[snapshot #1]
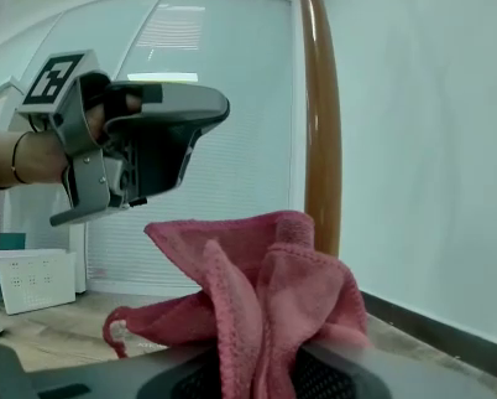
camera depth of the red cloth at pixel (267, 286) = 3 inches.
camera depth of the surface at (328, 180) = 6 inches.
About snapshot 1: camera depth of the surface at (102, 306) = 22 inches.
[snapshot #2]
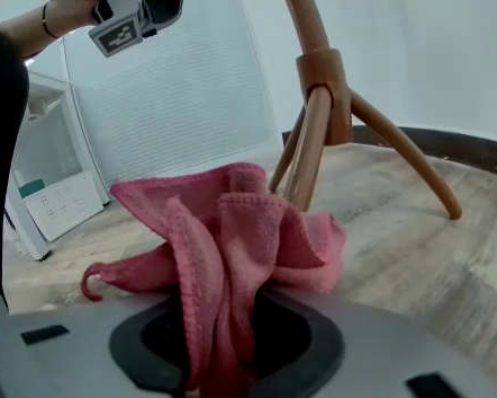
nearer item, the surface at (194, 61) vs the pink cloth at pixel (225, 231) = The pink cloth at pixel (225, 231).
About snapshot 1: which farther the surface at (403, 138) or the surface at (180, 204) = The surface at (180, 204).
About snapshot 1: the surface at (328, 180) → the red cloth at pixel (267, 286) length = 4 inches.
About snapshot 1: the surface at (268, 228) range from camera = 4 inches.
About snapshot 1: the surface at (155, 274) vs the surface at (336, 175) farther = The surface at (155, 274).
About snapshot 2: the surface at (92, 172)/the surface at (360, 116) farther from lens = The surface at (92, 172).
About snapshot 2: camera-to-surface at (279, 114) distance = 34 inches.
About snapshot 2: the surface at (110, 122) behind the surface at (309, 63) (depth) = 22 inches.
